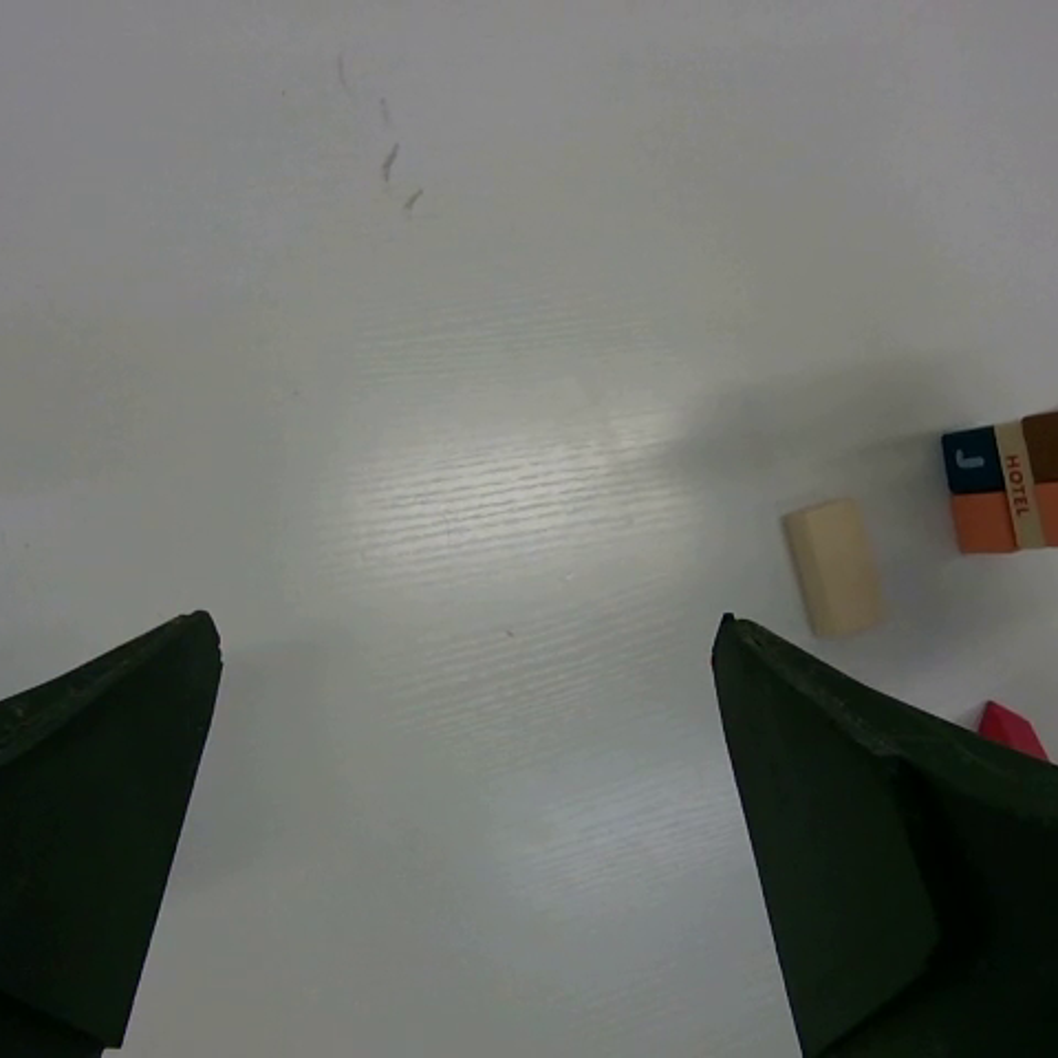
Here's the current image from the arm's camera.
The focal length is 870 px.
Compared with the left side of the image, does the right side show less or more of the pale wood block at pixel [829, 541]?
=> more
Say someone nudges the pale wood block at pixel [829, 541] straight away from the middle of the picture. Would it slide right or left?
=> right
